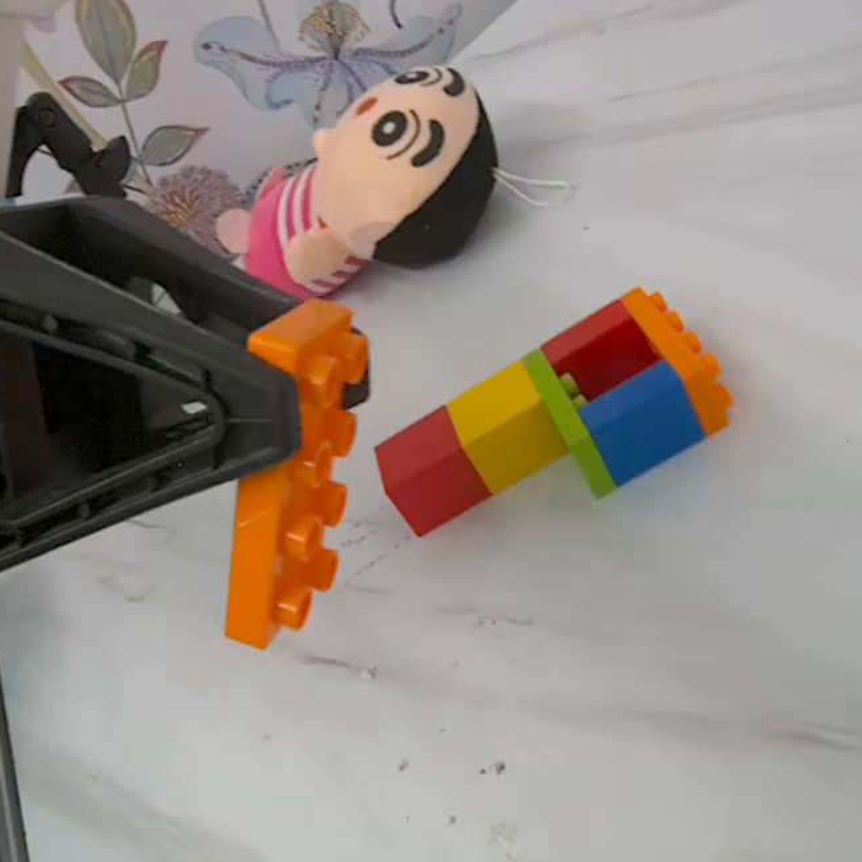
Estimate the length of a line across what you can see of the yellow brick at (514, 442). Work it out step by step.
True size ≈ 4.2 cm
Edge pixels: (482, 384), (532, 475)
Size in pixels = √((532 - 482)² + (475 - 384)²) = 104 px
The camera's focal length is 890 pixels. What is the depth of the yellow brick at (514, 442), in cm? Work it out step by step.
Distance from the camera = focal length · true size / size in pixels = 890 · 4.2 / 104 = 35.9 cm
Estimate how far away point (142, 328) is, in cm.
15.5
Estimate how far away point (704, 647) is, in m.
0.298
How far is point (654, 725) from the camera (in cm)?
29.0
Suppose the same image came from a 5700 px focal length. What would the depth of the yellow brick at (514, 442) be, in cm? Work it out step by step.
Distance from the camera = focal length · true size / size in pixels = 5700 · 4.2 / 104 = 230.2 cm
